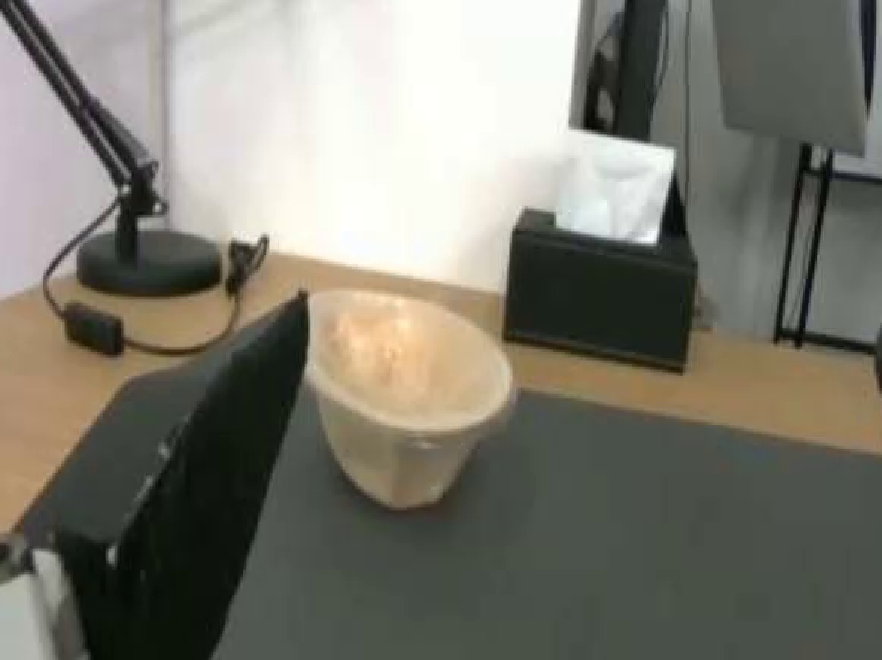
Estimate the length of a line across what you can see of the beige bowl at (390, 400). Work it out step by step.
Actual size ≈ 12.1 cm
Edge pixels: (318, 397), (512, 406)
Apparent size = √((512 − 318)² + (406 − 397)²) = 194 px
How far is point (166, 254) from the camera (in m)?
0.82
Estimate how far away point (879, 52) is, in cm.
271.5
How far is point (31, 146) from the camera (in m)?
0.98
